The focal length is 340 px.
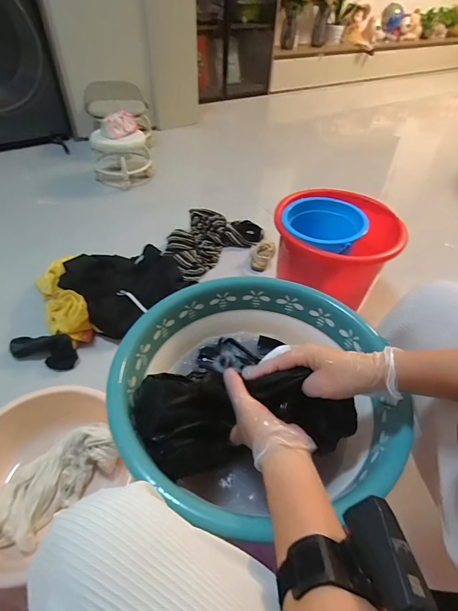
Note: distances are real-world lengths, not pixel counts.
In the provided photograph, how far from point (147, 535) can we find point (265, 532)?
0.118 metres

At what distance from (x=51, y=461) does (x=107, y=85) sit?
175.7cm

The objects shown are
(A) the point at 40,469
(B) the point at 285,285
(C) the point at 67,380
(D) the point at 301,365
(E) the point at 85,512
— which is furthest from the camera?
(C) the point at 67,380

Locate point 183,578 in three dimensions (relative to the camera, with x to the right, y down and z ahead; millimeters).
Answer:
(-33, 197, 247)

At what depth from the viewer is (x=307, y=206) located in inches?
37.00

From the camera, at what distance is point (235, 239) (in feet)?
4.199

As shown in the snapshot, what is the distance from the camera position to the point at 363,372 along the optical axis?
369 millimetres

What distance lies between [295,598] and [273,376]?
209mm

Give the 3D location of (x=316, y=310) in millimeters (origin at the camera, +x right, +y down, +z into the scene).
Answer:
(143, 8, 559)

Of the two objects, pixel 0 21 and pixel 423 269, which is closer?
pixel 0 21

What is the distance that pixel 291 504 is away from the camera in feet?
0.961

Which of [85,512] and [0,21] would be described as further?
[0,21]

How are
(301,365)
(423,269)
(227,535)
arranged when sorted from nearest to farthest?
(227,535), (301,365), (423,269)

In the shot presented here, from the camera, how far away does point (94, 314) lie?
95.0cm

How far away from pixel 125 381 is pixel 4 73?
197.1 centimetres

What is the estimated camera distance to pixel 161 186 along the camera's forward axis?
175.8 cm

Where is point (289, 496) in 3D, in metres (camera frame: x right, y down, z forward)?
(0.053, 0.167, 0.299)

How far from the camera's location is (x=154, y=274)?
3.609ft

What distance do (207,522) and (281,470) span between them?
8.5cm

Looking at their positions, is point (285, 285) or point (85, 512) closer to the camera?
point (85, 512)

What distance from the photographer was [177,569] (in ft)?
0.821

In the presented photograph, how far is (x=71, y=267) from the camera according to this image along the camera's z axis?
99.3cm

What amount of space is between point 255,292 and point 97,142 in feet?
4.223
